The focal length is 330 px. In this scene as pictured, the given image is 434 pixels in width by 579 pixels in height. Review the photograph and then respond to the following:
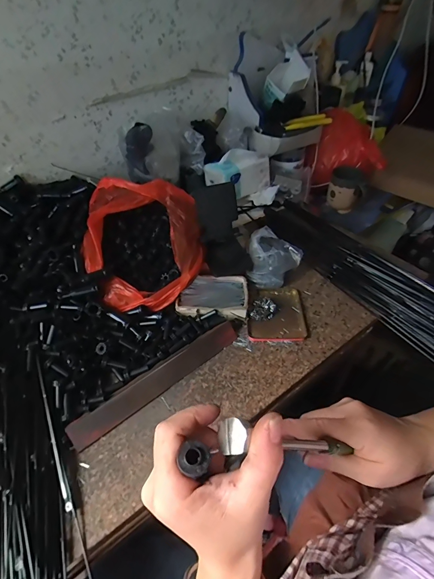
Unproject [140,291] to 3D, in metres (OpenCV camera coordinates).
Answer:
(-0.133, 0.004, 0.567)

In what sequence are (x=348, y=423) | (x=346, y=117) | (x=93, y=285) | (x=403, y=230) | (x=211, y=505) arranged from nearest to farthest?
1. (x=211, y=505)
2. (x=348, y=423)
3. (x=93, y=285)
4. (x=346, y=117)
5. (x=403, y=230)

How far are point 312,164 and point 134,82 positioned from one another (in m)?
0.508

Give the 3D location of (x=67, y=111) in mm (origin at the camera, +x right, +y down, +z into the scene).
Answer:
(-316, -376, 689)

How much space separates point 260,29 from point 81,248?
2.450 feet

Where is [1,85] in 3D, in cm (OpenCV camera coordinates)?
(-39.8, -37.7, 60.0)

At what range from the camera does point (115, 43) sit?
0.670 m

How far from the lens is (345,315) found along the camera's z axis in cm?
59.1

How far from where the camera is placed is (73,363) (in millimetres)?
484

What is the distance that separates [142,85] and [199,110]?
17.5cm

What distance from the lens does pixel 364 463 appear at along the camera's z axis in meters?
0.260

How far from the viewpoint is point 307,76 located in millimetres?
863

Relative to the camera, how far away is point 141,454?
1.426 feet

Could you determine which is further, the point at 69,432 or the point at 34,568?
the point at 69,432

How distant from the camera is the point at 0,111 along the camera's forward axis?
621 mm

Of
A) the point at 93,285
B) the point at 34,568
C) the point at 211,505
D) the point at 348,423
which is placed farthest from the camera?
the point at 93,285

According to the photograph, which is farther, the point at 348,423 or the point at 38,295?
the point at 38,295

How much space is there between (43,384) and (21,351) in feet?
0.214

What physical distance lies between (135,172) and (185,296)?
1.116ft

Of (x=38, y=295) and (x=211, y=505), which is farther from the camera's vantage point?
(x=38, y=295)

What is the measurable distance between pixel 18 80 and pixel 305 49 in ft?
2.228

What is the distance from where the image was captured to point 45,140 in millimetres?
696

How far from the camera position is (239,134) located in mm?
815
